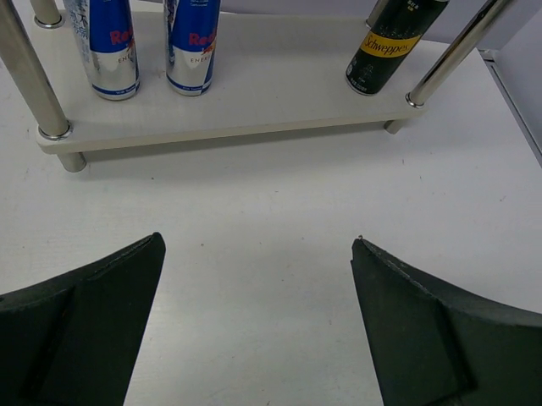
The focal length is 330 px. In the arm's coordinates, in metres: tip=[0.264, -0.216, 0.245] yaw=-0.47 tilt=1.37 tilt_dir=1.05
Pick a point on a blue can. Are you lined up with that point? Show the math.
Blue can: pixel (190, 19)
Spot straight below the gripper: (205, 320)
Offset right in the picture ≈ -0.056 m
Offset up in the picture ≈ 0.234 m
Picture right, in the arm's axes = (cos(yaw), sin(yaw)) = (cos(-0.47), sin(-0.47)) = (0.892, -0.453)
Picture up, in the arm's axes = (-sin(yaw), cos(yaw)) = (0.453, 0.892)
Move = offset right × picture right + offset up × picture up = -0.056 × (0.892, -0.453) + 0.234 × (0.453, 0.892) = (0.056, 0.234) m
New position = tip + move = (0.264, -0.216) + (0.056, 0.234) = (0.320, 0.018) m
Length of the move = √(0.056² + 0.234²) = 0.241 m
Lined up (within 0.02 m)? 0.241 ≥ 0.02, so no
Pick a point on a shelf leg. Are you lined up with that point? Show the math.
Shelf leg: pixel (420, 92)
Spot straight below the gripper: (205, 320)
Offset right in the picture ≈ 0.255 m
Offset up in the picture ≈ 0.304 m
Picture right, in the arm's axes = (cos(yaw), sin(yaw)) = (cos(-0.47), sin(-0.47)) = (0.892, -0.453)
Picture up, in the arm's axes = (-sin(yaw), cos(yaw)) = (0.453, 0.892)
Move = offset right × picture right + offset up × picture up = 0.255 × (0.892, -0.453) + 0.304 × (0.453, 0.892) = (0.365, 0.156) m
New position = tip + move = (0.264, -0.216) + (0.365, 0.156) = (0.629, -0.060) m
Length of the move = √(0.365² + 0.156²) = 0.397 m
Lined up (within 0.02 m)? 0.397 ≥ 0.02, so no
